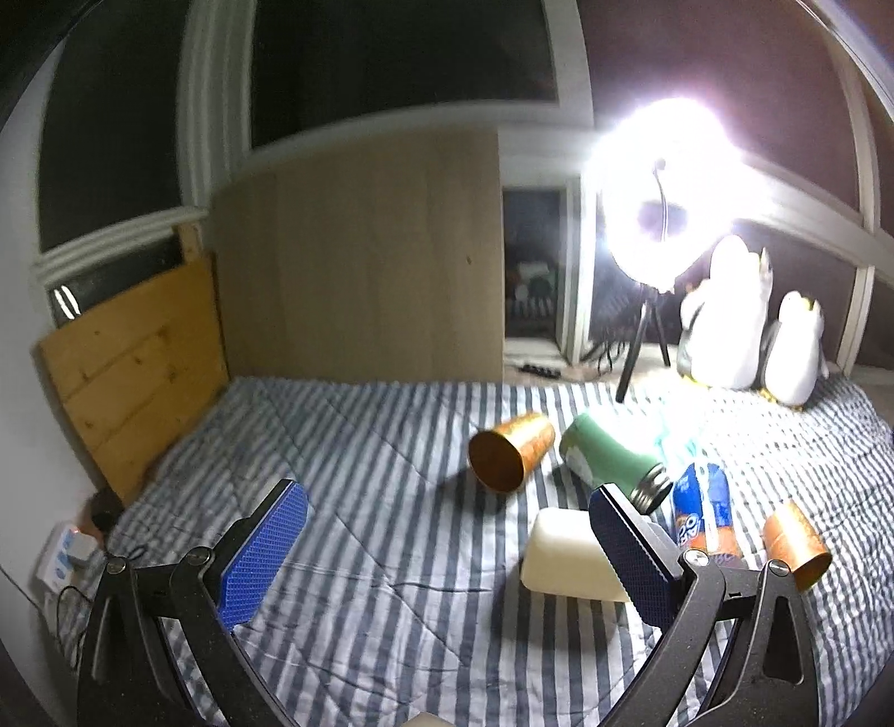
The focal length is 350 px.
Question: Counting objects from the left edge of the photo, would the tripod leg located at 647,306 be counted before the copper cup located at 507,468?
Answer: no

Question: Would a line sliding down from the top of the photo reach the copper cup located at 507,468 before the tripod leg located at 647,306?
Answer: no

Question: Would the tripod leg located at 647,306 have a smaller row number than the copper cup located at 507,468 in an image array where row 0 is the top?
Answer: yes

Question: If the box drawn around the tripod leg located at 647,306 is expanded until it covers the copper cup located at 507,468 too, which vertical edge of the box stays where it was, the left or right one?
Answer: right

